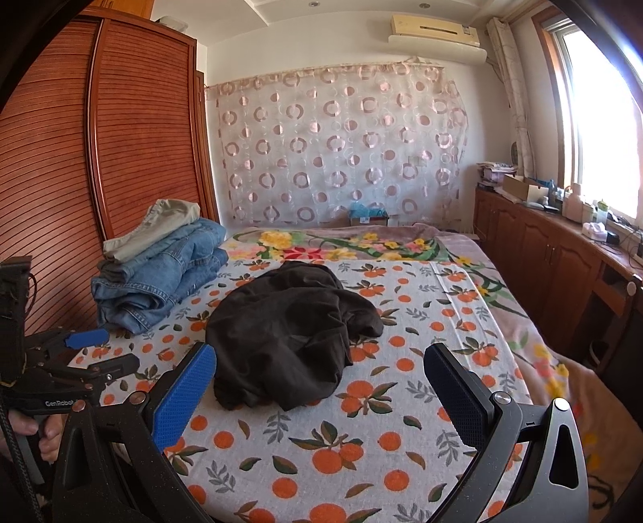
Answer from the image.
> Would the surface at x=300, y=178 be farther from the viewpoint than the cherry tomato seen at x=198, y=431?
I can't find the cherry tomato in this picture.
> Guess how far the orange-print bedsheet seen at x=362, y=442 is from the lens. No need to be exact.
Relative to the camera, the orange-print bedsheet seen at x=362, y=442 sits at a depth of 171 millimeters.
